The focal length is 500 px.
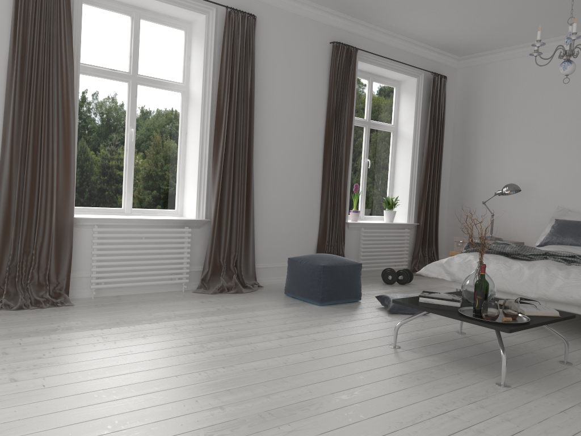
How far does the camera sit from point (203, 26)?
4789mm

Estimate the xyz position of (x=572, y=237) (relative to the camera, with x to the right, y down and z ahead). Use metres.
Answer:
(2.96, 0.21, 5.27)

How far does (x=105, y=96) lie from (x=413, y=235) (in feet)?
14.0

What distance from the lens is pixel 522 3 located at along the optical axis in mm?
5090

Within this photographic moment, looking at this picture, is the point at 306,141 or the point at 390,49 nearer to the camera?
the point at 306,141

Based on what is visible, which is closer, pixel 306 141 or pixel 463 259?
pixel 463 259

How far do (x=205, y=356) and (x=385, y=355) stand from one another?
3.63 feet

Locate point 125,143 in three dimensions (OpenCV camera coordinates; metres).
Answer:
(-1.55, -0.69, 4.70)

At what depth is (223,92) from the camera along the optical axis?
480 cm

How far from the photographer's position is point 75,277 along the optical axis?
4165 millimetres

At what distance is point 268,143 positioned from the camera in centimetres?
527

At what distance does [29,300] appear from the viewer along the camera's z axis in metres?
3.77

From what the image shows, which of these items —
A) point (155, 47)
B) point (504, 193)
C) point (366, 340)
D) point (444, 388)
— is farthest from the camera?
point (504, 193)

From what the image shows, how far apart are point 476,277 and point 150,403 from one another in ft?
6.92

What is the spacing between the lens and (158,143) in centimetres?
491

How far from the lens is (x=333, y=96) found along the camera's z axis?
5.68 metres

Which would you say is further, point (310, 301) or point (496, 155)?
point (496, 155)

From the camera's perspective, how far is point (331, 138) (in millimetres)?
5692

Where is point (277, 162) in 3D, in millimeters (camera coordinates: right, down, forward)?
(-136, -595, 5360)

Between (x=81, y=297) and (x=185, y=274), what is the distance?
92cm

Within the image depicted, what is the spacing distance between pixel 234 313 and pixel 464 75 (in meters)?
5.05

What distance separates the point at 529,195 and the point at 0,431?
20.1 ft

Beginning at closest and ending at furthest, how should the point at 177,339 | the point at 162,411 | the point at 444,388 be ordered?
the point at 162,411 → the point at 444,388 → the point at 177,339
